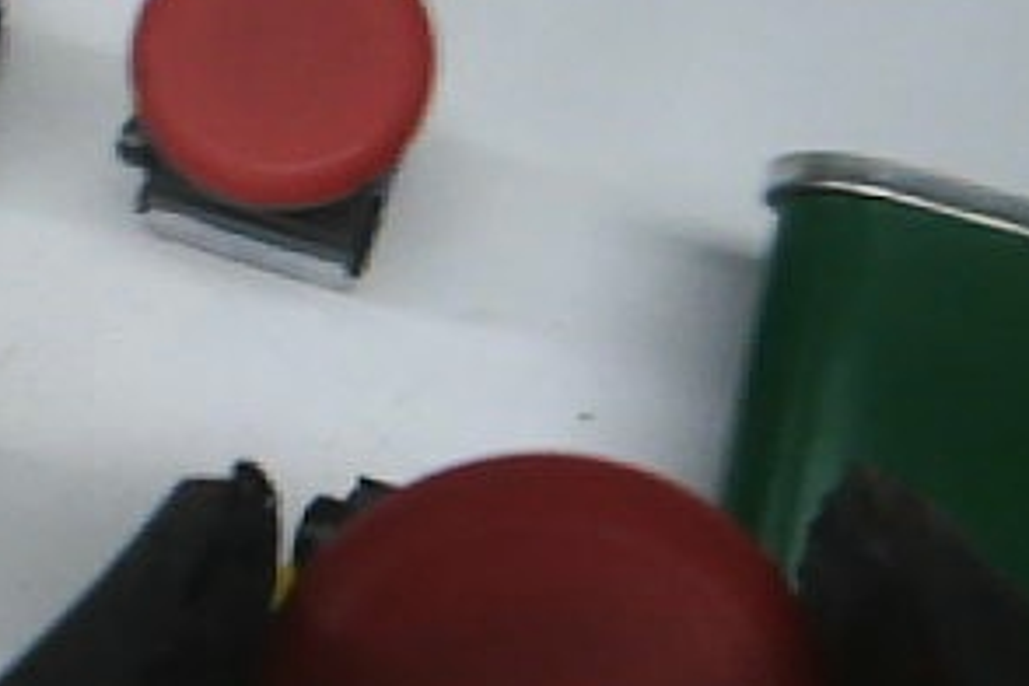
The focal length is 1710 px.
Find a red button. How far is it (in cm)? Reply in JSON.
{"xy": [281, 50], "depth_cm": 21.2}
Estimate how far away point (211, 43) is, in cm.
21.1
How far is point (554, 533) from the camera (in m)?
0.111
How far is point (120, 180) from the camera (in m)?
0.280
